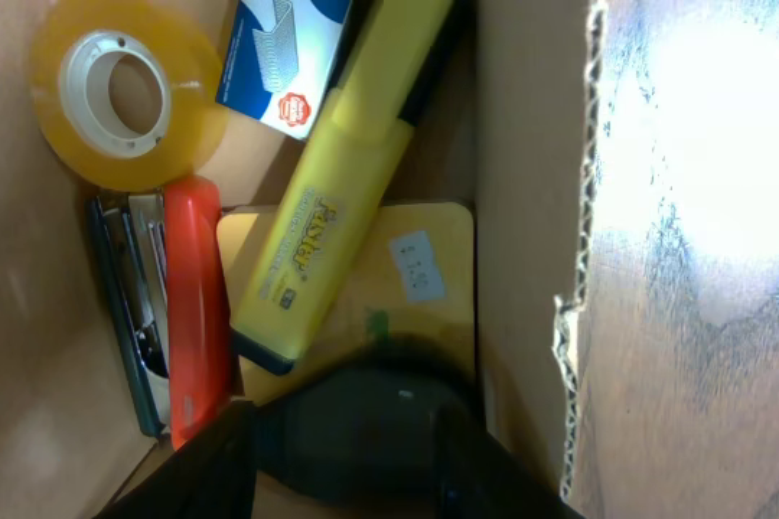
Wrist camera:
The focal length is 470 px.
Q: Which side should I shove the tape roll @ column 98, row 33 from, right or left, so it slides out of the frame across the more distant side edge?
A: left
Q: Would turning the camera to the left make the tape roll @ column 98, row 33 drift toward the edge of the frame?
A: no
Q: Moving your eyes upward from the bottom of the picture, which do you hit first: the yellow highlighter @ column 361, row 136 or the tape roll @ column 98, row 33?
A: the yellow highlighter
Q: If a printer prints this photo starting from its top edge, which of the yellow highlighter @ column 361, row 136 or the tape roll @ column 98, row 33 gets printed first?
A: the tape roll
